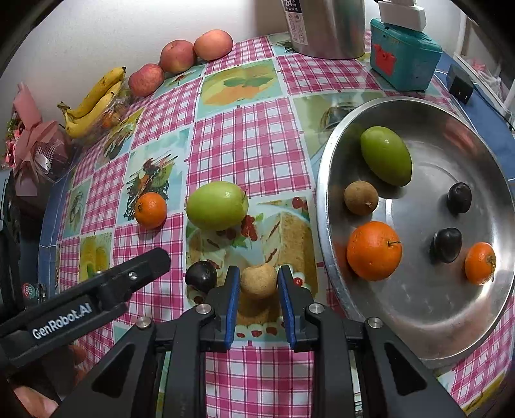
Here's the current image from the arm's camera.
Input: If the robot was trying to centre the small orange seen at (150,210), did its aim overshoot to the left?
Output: No.
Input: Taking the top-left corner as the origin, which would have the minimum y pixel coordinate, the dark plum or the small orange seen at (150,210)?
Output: The small orange.
